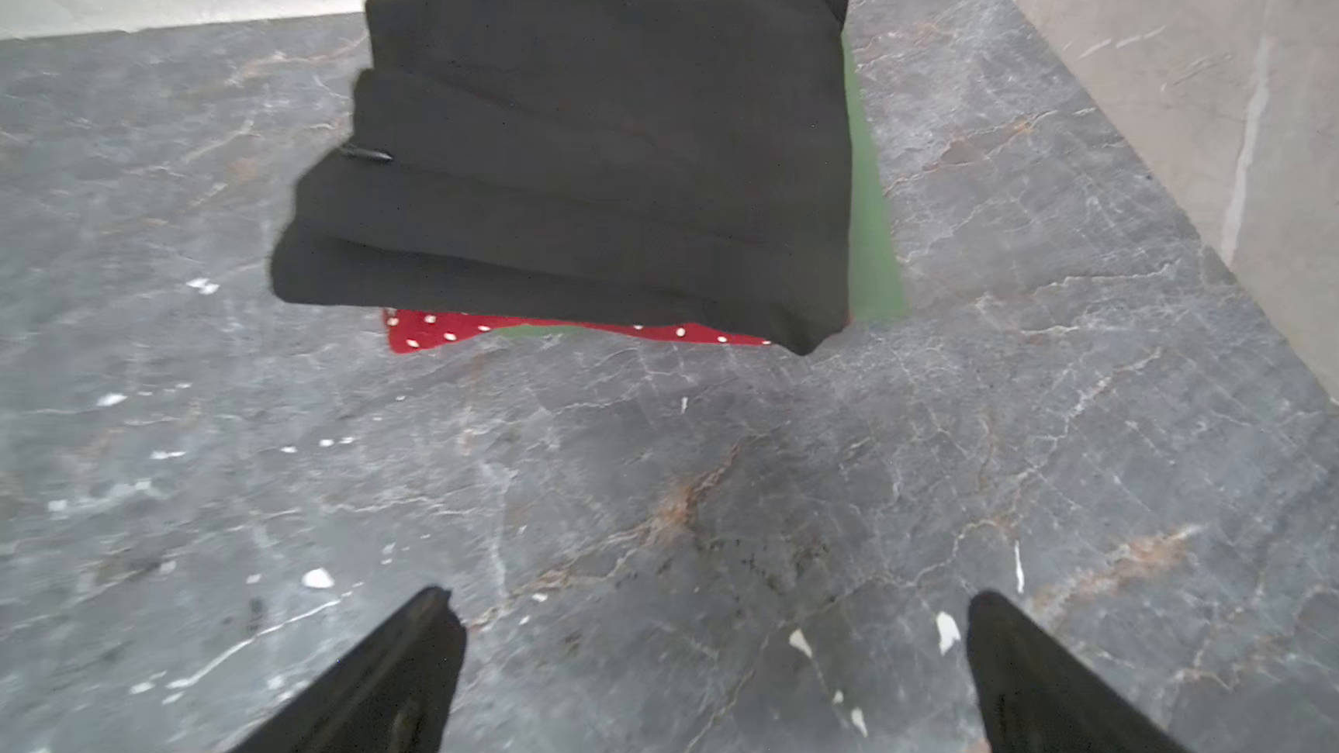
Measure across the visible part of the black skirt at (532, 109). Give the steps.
Real size ≈ 17.4 cm
Edges: (354, 108), (847, 111)
Size in pixels = √((847 − 354)² + (111 − 108)²) = 493 px
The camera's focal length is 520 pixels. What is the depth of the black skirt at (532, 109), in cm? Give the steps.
Distance = focal length × real size / size in pixels = 520 × 17.4 / 493 = 18.4 cm
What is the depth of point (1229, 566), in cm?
17.8
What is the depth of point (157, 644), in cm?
16.4
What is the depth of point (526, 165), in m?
0.175
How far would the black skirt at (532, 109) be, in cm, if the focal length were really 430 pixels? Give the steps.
Distance = focal length × real size / size in pixels = 430 × 17.4 / 493 = 15.2 cm
